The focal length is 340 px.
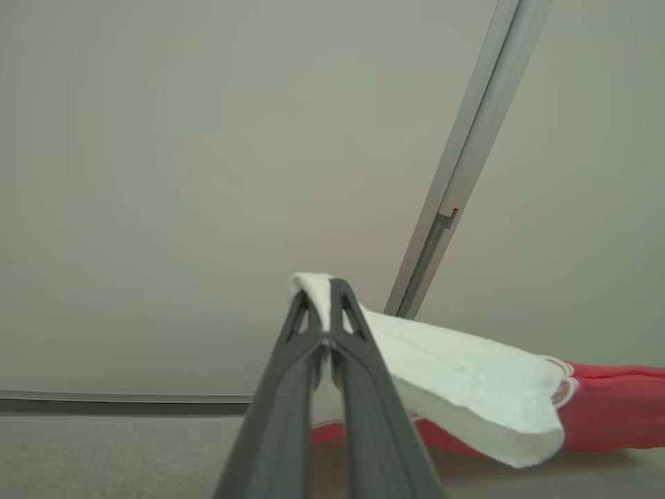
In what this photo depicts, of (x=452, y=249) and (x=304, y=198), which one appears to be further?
(x=452, y=249)

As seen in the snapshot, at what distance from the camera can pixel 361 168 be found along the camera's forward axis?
473mm

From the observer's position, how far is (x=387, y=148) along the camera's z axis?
469 millimetres

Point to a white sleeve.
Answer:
(478,387)

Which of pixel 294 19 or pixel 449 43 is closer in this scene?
pixel 294 19

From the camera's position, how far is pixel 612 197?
574mm

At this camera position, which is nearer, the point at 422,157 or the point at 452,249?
the point at 422,157

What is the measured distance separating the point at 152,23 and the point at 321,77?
186mm

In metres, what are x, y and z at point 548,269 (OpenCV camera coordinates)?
(0.397, 0.038, 0.618)

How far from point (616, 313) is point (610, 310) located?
24 mm

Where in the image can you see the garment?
[637,416]

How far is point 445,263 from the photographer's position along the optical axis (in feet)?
1.882

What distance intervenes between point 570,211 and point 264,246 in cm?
51.1

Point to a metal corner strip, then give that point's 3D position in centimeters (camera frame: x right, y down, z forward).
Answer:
[464, 160], at (19.4, -13.0, 50.3)

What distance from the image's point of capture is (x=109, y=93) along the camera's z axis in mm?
369

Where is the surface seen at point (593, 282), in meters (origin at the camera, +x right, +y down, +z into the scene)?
(0.514, 0.064, 0.652)

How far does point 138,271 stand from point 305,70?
341 mm

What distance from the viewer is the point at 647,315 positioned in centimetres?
72.8

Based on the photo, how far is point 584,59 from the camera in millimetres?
468

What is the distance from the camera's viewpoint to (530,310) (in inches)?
25.88
